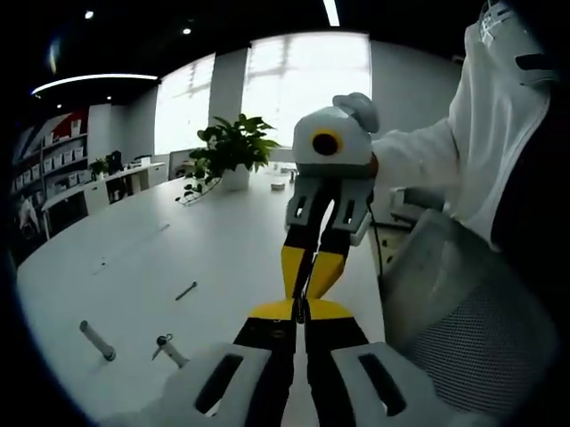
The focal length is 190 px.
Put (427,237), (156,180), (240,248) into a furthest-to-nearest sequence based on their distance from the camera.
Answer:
(156,180)
(240,248)
(427,237)

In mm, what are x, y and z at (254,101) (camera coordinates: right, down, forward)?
(-615, -1645, 2271)

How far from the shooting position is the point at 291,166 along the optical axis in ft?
5.12

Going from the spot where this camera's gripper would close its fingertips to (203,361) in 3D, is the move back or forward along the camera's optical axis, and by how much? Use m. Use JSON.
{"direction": "back", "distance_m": 0.071}

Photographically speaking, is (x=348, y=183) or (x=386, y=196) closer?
(x=348, y=183)

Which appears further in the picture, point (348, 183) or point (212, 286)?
point (212, 286)

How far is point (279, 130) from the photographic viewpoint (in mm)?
2357

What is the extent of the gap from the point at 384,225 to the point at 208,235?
2432 millimetres

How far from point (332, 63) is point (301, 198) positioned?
2.67 m

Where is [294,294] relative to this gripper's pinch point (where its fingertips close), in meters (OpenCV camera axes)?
(-0.006, 0.001, 0.022)

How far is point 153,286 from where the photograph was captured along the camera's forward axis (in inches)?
9.94

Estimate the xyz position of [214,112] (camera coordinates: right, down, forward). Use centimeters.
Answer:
(-128.7, -162.1, 238.1)

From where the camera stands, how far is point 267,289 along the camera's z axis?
0.965ft

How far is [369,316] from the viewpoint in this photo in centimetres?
24.2

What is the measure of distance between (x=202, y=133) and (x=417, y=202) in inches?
80.25

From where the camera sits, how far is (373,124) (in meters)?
0.15

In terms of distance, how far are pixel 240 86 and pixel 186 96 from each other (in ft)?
4.19

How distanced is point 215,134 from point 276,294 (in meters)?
0.73

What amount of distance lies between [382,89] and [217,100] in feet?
7.74

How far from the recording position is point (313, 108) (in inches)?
84.85

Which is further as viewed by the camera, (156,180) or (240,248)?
(156,180)

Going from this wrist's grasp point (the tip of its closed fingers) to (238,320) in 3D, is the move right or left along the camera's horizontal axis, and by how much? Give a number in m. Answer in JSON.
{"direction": "left", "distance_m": 0.087}

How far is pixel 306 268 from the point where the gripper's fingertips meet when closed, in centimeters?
3.9

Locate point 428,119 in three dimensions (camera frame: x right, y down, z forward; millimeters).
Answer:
(1700, -1265, 1754)

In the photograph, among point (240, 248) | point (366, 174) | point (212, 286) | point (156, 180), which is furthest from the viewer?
point (156, 180)

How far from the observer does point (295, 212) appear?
0.586ft

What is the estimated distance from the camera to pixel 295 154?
0.18 metres
